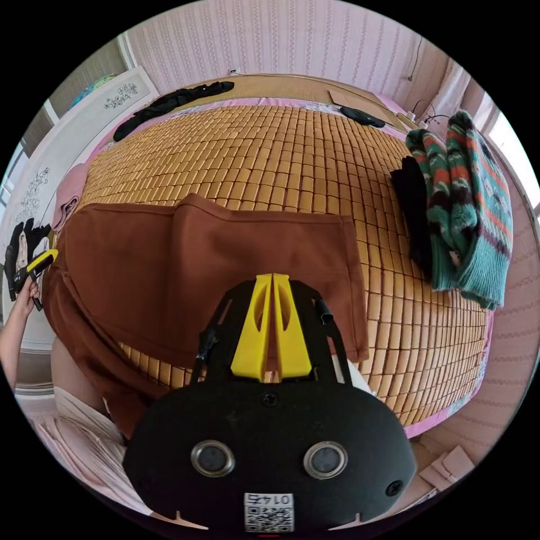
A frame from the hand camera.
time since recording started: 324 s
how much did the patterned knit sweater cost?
can't tell from the photo
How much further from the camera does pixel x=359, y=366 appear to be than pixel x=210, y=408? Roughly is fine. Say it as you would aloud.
Five inches.
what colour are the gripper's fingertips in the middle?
they're bright yellow.
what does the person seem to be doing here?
it looks like they're folding or sorting clothes using hand-held grippers.
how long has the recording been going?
it's been going for 324 seconds.
